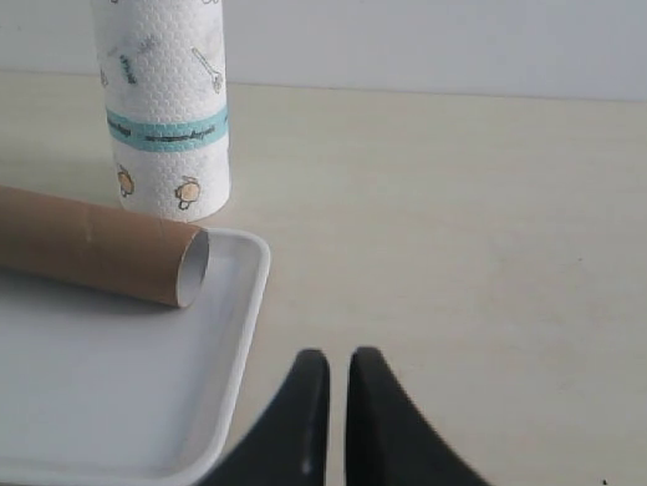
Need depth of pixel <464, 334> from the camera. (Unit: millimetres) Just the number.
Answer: 367
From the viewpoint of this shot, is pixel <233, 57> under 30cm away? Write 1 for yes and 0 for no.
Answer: 0
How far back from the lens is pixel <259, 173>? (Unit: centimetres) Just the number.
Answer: 51.6
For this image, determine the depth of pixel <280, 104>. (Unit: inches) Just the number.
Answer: 24.9
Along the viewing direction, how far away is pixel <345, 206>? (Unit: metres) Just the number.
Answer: 0.479
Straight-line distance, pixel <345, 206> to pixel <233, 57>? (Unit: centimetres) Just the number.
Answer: 26.6
